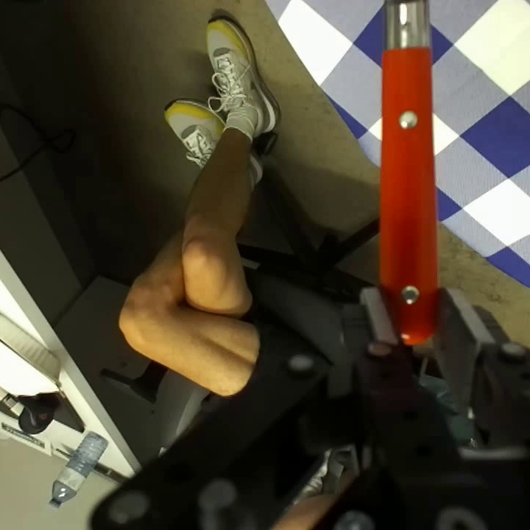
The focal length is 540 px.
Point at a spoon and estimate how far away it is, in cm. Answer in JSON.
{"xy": [407, 185], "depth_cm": 16.4}
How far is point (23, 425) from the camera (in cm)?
138.5
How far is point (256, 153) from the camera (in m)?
1.476
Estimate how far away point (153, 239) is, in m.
2.137
